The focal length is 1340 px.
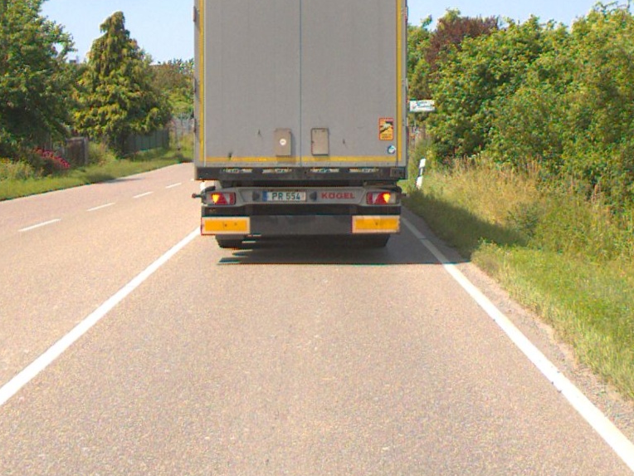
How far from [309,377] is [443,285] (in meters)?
5.30

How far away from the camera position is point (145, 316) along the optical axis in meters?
11.7

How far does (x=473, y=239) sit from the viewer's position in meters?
17.5

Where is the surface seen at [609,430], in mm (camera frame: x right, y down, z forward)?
(1536, 959, 7108)

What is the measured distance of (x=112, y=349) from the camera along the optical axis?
9785mm

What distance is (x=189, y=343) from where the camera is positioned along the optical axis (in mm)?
10059

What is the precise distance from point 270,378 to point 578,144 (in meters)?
18.4

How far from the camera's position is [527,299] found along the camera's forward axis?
1209cm

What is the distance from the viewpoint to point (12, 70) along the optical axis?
162 feet

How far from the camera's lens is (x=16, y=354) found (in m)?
9.53

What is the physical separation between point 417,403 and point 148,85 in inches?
2572

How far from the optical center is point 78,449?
6.72 m

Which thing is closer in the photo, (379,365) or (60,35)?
(379,365)

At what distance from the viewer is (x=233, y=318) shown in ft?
37.2

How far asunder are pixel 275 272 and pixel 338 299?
257 cm

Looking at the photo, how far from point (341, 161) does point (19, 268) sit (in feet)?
13.1

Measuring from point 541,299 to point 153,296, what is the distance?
371 centimetres

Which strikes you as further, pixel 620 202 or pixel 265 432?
pixel 620 202

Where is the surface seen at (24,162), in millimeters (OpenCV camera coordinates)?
(-10395, -2577, 47715)

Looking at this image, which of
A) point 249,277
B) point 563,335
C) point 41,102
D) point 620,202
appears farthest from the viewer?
point 41,102

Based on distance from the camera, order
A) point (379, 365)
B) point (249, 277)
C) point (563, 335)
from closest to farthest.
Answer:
1. point (379, 365)
2. point (563, 335)
3. point (249, 277)

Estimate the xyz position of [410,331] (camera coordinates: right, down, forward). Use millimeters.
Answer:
(739, 702, 10670)

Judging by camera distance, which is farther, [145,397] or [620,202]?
[620,202]
